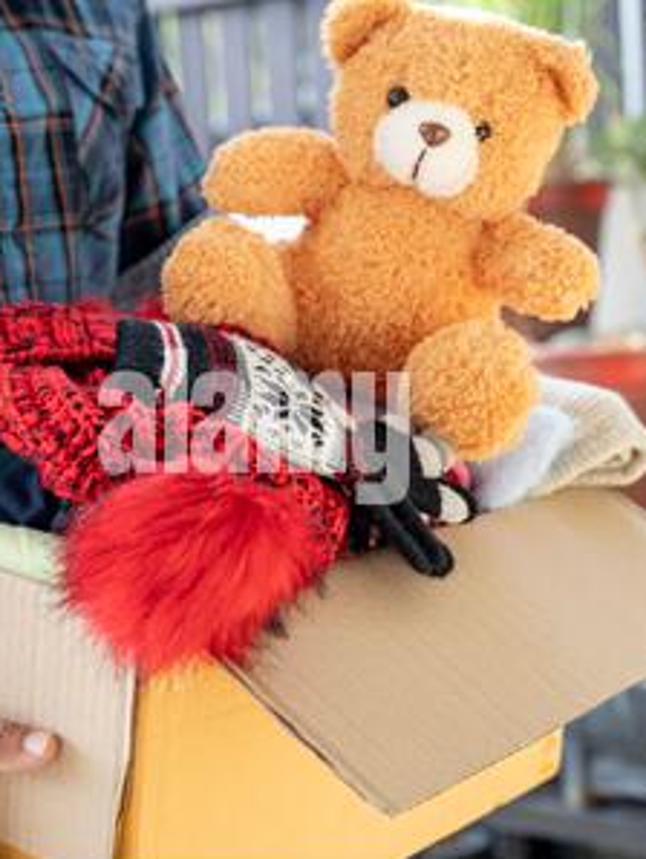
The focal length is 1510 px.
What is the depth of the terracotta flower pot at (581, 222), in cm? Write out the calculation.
Edges: (570, 178), (545, 341)
Physical size ≈ 22.2 cm
Apparent size = √((570 - 545)² + (341 - 178)²) = 165 px
Depth = focal length × physical size / apparent size = 1510 × 22.2 / 165 = 203.2 cm
